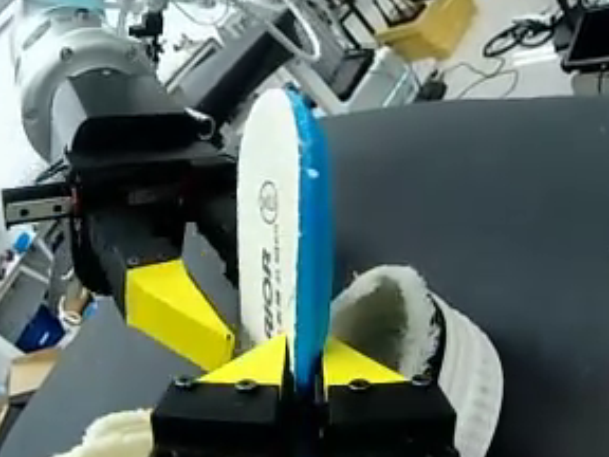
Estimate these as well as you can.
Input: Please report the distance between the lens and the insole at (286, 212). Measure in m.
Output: 0.108 m
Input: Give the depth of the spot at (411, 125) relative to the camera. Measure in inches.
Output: 12.5 in
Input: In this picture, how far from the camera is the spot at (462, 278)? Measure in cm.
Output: 20.1 cm
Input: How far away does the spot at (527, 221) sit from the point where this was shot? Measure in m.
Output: 0.192 m
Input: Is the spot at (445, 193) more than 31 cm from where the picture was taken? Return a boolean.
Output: false
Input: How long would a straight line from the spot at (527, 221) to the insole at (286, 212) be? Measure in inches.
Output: 5.4 in
